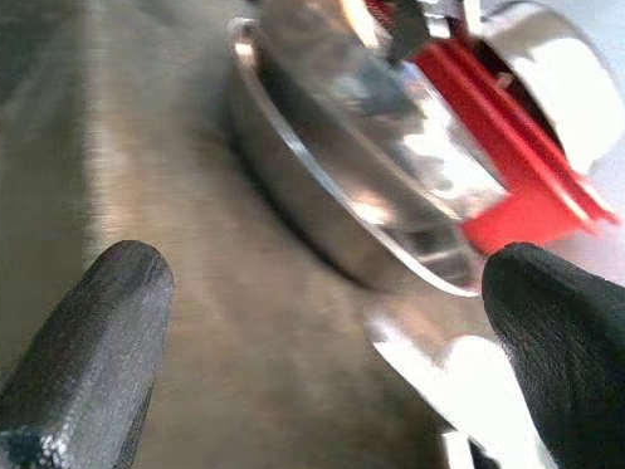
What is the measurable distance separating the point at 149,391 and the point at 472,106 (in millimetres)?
399

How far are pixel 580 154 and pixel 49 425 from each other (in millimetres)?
493

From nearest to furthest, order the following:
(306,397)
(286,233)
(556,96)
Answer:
1. (306,397)
2. (286,233)
3. (556,96)

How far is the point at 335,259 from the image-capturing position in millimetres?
207

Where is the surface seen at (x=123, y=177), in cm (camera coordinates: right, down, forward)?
(-5.5, -1.6, 14.5)

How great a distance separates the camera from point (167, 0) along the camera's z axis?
0.884 feet

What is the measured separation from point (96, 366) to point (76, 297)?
0.02 m

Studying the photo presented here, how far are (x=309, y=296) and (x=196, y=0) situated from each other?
0.22 m

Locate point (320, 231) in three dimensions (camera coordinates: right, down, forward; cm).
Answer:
(0.3, -0.1, 19.8)

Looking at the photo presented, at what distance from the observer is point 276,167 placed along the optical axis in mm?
192

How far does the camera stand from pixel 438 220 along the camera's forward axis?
0.23m

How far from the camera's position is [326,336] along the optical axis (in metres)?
0.18

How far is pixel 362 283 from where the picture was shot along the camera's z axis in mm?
219

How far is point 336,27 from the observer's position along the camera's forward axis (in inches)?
7.28

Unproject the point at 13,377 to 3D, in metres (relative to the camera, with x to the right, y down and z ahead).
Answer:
(-0.035, 0.017, 0.059)

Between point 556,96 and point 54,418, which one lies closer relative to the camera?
point 54,418

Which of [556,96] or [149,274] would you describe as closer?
[149,274]

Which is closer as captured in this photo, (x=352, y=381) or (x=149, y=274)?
(x=149, y=274)

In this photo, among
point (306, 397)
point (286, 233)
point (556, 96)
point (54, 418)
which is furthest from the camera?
point (556, 96)

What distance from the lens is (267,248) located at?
0.601 feet

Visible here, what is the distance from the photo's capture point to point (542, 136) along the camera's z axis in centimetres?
41.4

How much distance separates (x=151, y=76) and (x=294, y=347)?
0.12 metres
